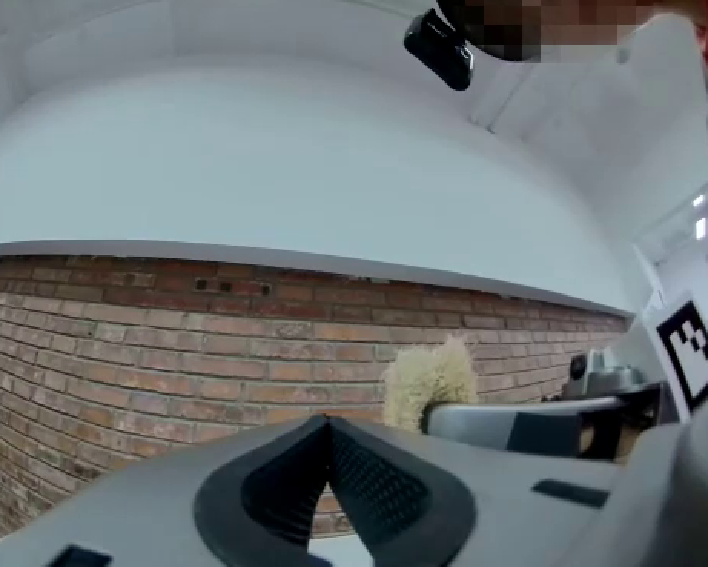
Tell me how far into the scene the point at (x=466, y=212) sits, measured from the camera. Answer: around 90.8 centimeters
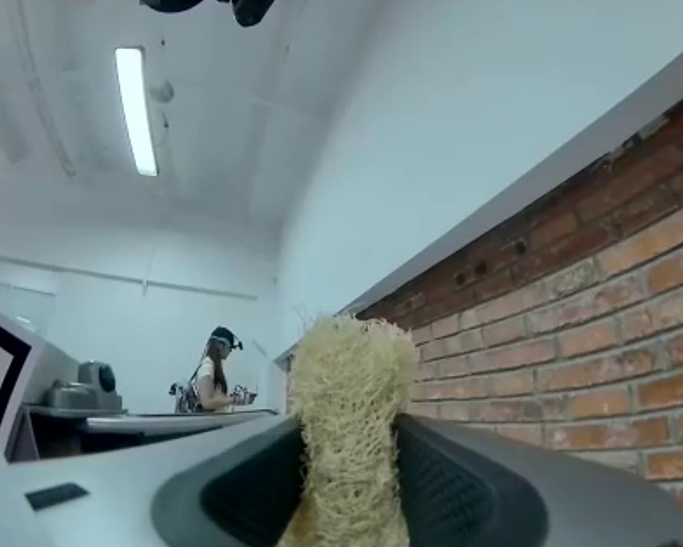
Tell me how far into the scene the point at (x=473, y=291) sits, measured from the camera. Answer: around 64.4 centimeters
